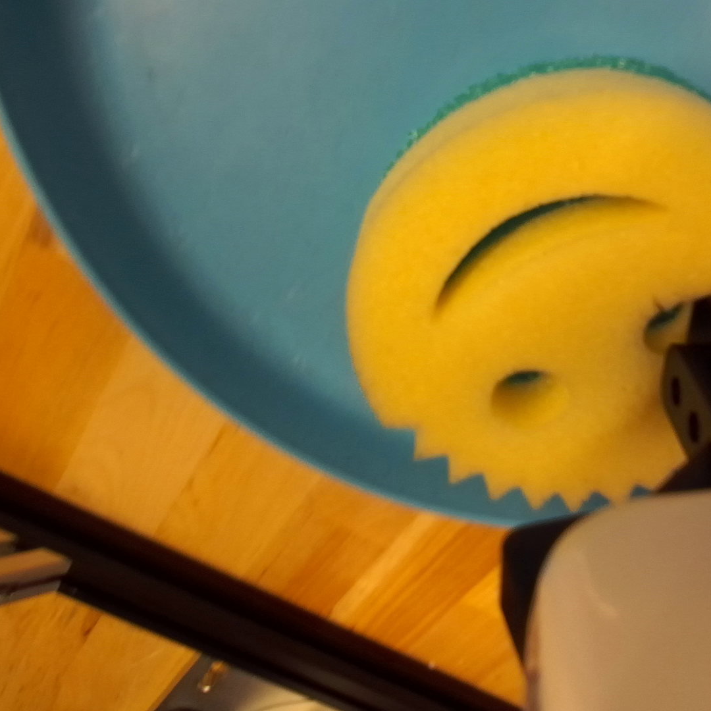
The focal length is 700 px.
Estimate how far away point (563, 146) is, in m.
0.126
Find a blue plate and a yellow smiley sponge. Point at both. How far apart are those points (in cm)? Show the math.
Blue plate: pixel (209, 117), depth ≈ 16.5 cm
Yellow smiley sponge: pixel (586, 203), depth ≈ 13.9 cm
Difference in the image plane ≈ 8.8 cm
Depth difference = 16.5 - 13.9 = 2.6 cm
Distance = √(difference in the image plane² + depth difference²) = √(8.8² + 2.6²) = 9.2 cm
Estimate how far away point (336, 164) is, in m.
0.170
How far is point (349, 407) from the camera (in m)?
0.203
